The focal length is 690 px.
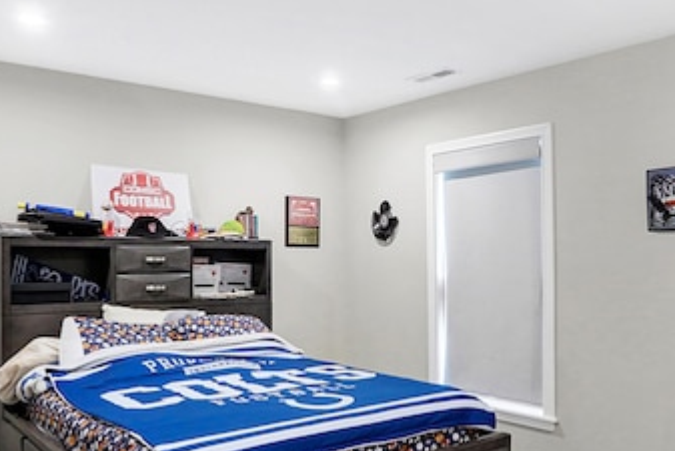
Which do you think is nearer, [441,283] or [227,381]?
[227,381]

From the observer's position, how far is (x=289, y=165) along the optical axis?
5424 millimetres

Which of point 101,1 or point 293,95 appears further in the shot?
point 293,95

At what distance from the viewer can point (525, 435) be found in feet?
13.5

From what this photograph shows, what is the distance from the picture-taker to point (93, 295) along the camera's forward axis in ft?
14.5

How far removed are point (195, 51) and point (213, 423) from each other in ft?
7.63

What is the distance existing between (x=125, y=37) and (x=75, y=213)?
1.14 m

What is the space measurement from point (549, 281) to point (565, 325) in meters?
0.28

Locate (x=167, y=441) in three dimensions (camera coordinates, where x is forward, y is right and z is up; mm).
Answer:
(2322, -557, -722)

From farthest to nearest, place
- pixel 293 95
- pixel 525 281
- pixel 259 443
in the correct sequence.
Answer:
pixel 293 95 → pixel 525 281 → pixel 259 443

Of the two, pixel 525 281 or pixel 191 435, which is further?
pixel 525 281

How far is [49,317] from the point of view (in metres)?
4.21

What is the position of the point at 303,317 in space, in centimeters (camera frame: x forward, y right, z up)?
(537, -25, -72)

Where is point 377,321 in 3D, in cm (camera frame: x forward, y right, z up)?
(526, 32, -75)

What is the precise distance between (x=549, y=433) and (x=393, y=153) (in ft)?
7.73

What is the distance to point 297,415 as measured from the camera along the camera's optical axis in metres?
2.60

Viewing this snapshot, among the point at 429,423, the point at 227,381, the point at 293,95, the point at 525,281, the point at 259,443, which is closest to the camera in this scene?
the point at 259,443

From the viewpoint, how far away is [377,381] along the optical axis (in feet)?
10.9

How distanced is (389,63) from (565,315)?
1.82 meters

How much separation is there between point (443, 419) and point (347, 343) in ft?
8.73

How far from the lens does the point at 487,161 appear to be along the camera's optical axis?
4.44 meters

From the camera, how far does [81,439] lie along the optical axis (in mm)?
2779

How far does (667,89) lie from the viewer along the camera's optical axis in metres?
3.45
